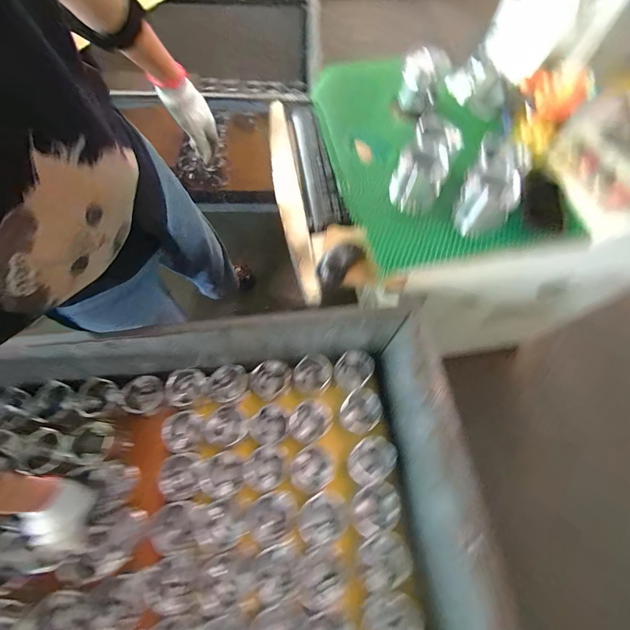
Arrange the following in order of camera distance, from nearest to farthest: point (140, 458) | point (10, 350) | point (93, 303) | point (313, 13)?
point (93, 303) < point (10, 350) < point (140, 458) < point (313, 13)

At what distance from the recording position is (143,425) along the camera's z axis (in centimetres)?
81.8

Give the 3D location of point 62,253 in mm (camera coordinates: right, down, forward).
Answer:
(-208, -51, 250)

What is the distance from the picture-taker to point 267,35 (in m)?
1.376

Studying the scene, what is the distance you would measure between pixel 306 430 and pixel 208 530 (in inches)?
11.26

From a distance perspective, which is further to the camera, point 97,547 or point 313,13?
point 313,13

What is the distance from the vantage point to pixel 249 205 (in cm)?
130.5

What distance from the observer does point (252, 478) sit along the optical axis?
2.194ft

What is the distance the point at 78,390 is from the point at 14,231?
65.5 cm

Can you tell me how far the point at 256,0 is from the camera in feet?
4.113

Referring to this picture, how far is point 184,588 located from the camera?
0.587m

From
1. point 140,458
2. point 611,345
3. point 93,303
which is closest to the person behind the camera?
point 93,303

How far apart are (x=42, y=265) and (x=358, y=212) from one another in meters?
0.543

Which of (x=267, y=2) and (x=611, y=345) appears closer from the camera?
(x=267, y=2)

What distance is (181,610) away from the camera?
1.806 feet

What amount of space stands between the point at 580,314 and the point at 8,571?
2563 millimetres

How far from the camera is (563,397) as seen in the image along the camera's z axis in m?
1.865

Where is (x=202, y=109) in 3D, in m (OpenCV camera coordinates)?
(-0.191, -0.348, 0.512)

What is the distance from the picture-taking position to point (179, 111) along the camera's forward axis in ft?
1.582

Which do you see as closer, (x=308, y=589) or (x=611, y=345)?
(x=308, y=589)

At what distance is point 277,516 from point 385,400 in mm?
347

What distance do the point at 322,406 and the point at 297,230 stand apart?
16.27 inches

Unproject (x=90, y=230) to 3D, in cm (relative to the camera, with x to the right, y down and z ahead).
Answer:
(-19.5, -7.3, 26.3)
